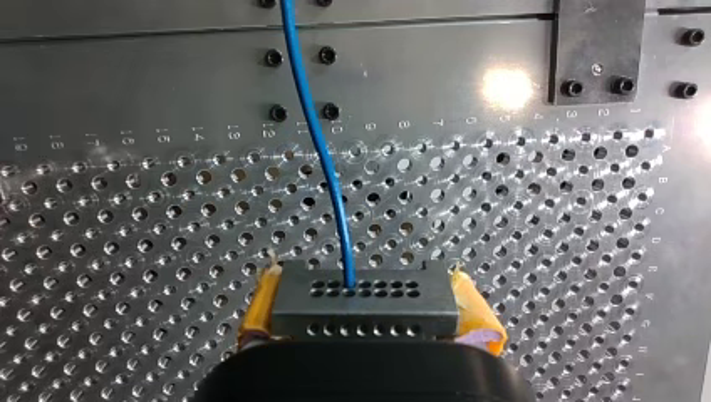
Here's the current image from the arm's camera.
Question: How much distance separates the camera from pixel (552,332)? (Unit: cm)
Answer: 34.5 centimeters

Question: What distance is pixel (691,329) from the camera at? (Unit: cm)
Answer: 35.0 centimeters

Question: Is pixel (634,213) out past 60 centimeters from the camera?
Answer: no

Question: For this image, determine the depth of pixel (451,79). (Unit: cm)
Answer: 29.4 centimeters

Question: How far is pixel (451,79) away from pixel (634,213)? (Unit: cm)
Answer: 14.8 centimeters

